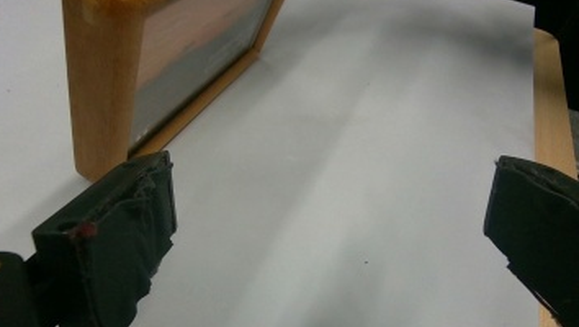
Question: Quick one: depth of the surface at (377, 174)?
Answer: 21.0 cm

Question: Could you tell me how far apart the flat wooden-framed board at (154, 53) and the surface at (511, 197) really are?
Answer: 13.5 cm

Question: Which one is more in the foreground, the surface at (241, 304) or the surface at (7, 10)?
Answer: the surface at (241, 304)

